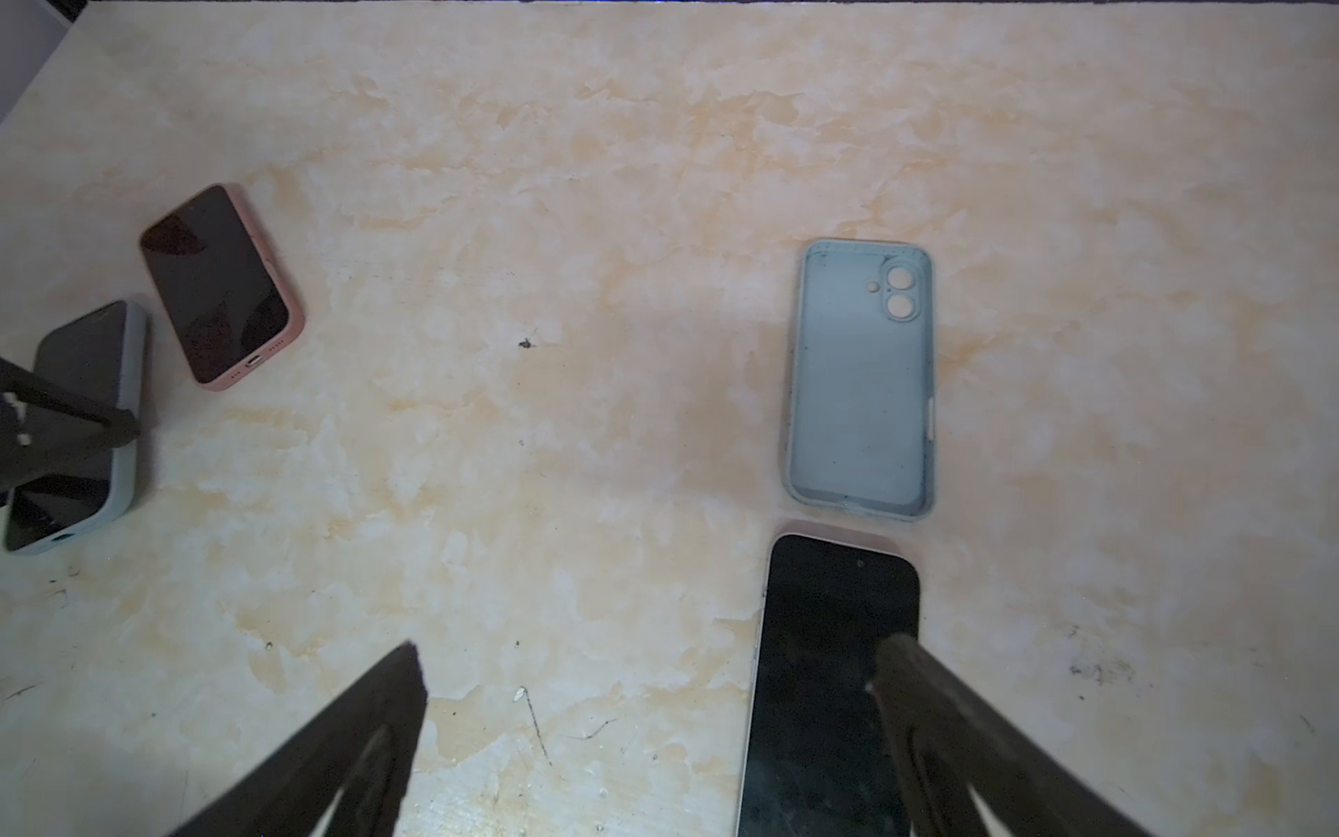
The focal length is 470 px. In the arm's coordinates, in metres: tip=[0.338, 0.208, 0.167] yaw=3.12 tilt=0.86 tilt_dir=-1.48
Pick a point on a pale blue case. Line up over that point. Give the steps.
Pale blue case: at (862, 379)
Spot straight below the gripper: (692, 634)
Error right in the picture: about 0.098 m
Error up in the picture: about 0.125 m
Picture right, in the arm's axes = (cos(yaw), sin(yaw)) = (cos(3.12), sin(3.12)) = (-1.000, 0.022)
Picture up, in the arm's axes = (-sin(yaw), cos(yaw)) = (-0.022, -1.000)
Move = error right * picture right + error up * picture up = 0.098 * (-1.000, 0.022) + 0.125 * (-0.022, -1.000) = (-0.101, -0.123) m
Goal = tip + move = (0.338, 0.208) + (-0.101, -0.123) = (0.237, 0.085) m
Length of the move = sqrt((-0.101)^2 + (-0.123)^2) = 0.159 m
Lined up before moving (within 0.02 m)? 0.159 >= 0.02, so no
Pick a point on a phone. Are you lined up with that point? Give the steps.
Phone: at (230, 303)
Spot straight below the gripper: (692, 634)
Error right in the picture: about -0.307 m
Error up in the picture: about 0.185 m
Picture right, in the arm's axes = (cos(yaw), sin(yaw)) = (cos(3.12), sin(3.12)) = (-1.000, 0.022)
Picture up, in the arm's axes = (-sin(yaw), cos(yaw)) = (-0.022, -1.000)
Move = error right * picture right + error up * picture up = -0.307 * (-1.000, 0.022) + 0.185 * (-0.022, -1.000) = (0.303, -0.192) m
Goal = tip + move = (0.338, 0.208) + (0.303, -0.192) = (0.641, 0.016) m
Length of the move = sqrt(0.303^2 + (-0.192)^2) = 0.359 m
Lined up (within 0.02 m)? 0.359 >= 0.02, so no
